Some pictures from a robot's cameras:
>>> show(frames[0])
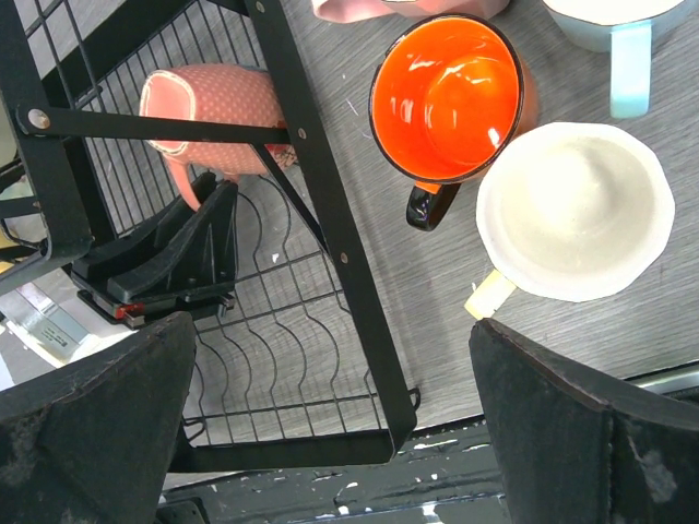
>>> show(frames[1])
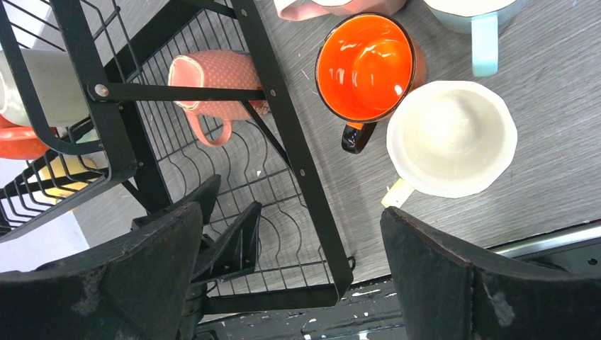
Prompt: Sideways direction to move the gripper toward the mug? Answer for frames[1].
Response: right

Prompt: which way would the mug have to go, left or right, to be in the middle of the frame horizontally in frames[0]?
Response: left

